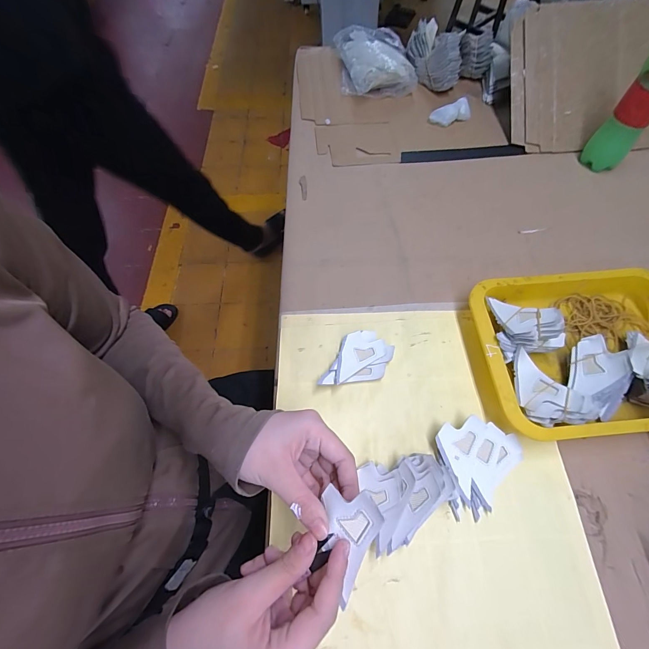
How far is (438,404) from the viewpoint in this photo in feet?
1.26

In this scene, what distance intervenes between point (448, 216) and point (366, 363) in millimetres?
279

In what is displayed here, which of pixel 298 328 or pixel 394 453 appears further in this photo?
pixel 298 328

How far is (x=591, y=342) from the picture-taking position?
36.7 cm

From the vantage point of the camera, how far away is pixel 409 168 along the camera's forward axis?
1.835ft

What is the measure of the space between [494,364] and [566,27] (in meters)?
0.59

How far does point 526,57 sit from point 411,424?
2.046 ft

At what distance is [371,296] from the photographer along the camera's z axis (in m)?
0.46

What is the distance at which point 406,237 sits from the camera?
1.639 feet

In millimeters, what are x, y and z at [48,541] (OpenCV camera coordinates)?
(-153, 121, 193)

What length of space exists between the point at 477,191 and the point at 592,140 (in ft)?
0.66

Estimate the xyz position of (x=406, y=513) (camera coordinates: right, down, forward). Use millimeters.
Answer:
(80, 183, 320)

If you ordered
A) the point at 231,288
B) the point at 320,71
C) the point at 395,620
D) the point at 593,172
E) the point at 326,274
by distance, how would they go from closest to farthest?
the point at 395,620 → the point at 326,274 → the point at 593,172 → the point at 320,71 → the point at 231,288

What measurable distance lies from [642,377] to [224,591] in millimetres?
443

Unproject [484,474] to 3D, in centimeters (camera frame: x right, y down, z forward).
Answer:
(16.9, 15.8, 34.3)

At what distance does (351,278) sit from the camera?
47.3 centimetres

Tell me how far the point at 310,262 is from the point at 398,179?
21.1cm

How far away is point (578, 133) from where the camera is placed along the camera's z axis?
1.788 ft

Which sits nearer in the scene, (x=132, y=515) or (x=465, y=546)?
(x=132, y=515)

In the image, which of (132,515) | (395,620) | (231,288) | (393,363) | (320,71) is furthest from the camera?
(231,288)

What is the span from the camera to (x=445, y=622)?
297 mm

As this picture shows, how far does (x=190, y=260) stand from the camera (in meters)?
1.39

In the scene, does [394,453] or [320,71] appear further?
[320,71]
